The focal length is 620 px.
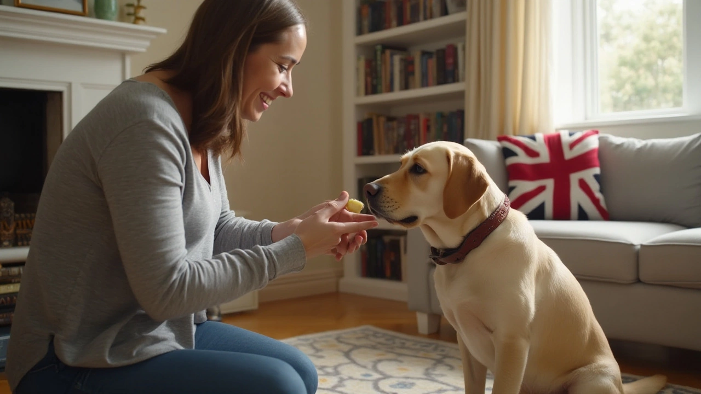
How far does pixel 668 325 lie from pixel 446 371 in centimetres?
78

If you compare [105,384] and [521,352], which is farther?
[521,352]

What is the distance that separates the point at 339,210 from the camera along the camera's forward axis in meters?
1.34

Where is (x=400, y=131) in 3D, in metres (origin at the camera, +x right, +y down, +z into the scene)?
(0.33, -0.44, 4.11)

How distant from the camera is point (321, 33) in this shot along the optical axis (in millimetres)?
4352

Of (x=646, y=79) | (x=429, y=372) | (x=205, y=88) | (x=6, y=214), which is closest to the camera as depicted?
(x=205, y=88)

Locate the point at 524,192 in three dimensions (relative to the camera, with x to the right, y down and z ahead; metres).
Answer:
(0.79, -0.02, 2.82)

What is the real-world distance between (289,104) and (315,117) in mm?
241

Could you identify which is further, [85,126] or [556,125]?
[556,125]

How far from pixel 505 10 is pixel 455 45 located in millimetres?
474

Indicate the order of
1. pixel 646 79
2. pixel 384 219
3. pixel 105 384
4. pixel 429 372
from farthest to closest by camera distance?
pixel 646 79, pixel 429 372, pixel 384 219, pixel 105 384

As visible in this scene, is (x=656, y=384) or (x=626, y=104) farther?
(x=626, y=104)

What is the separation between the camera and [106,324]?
106 centimetres

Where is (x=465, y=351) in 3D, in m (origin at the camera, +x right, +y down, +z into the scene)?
(0.29, 0.39, 1.57)

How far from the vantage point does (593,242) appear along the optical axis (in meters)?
2.28

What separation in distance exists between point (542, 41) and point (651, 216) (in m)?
1.11

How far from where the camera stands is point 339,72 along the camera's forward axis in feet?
14.6

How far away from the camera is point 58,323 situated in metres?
1.03

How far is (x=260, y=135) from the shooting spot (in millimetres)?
4016

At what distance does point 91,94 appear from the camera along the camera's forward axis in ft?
9.80

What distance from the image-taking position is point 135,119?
3.30ft

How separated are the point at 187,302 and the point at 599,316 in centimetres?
179

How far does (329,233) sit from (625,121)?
8.24 ft
